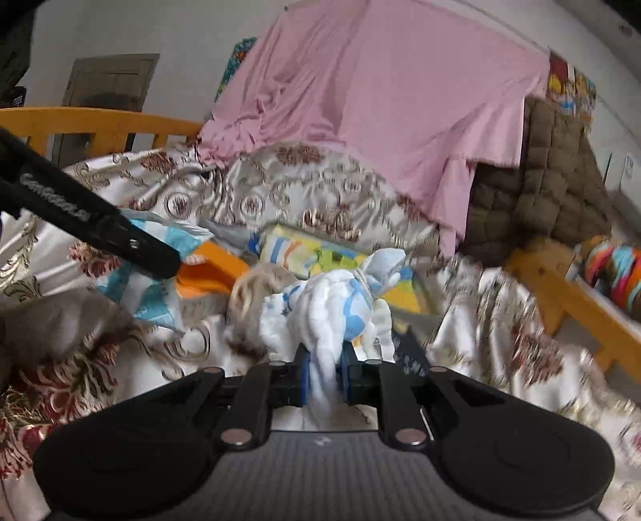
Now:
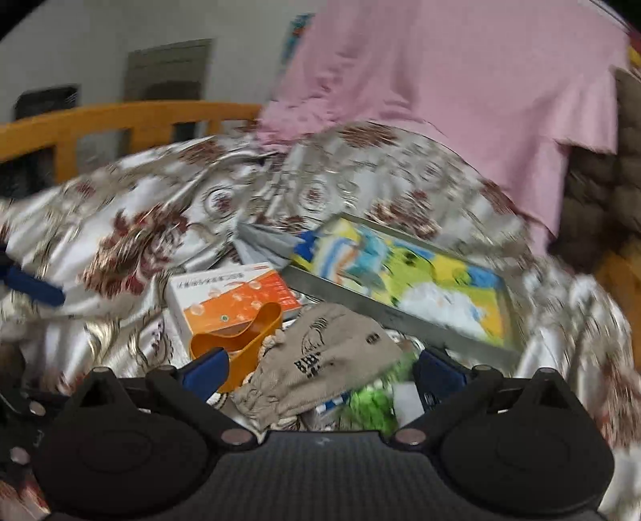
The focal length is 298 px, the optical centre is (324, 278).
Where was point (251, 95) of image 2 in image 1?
[188, 113]
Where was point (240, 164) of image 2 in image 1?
[192, 175]
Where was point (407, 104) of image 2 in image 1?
[332, 128]
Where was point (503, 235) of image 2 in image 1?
[417, 238]
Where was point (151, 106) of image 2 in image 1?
[113, 114]
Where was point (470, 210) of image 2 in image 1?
[388, 218]
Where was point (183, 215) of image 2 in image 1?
[150, 212]
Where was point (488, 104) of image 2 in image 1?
[406, 128]
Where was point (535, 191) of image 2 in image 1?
[445, 202]
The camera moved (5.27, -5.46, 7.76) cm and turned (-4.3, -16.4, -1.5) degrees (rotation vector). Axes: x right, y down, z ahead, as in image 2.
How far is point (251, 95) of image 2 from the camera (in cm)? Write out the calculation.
In image 1: (188, 113)
Lens distortion: too large to triangulate
Estimated depth ≈ 120.8 cm
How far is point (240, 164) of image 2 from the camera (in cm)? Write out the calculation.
In image 1: (192, 175)
Lens distortion: too large to triangulate
Estimated depth ≈ 55.9 cm
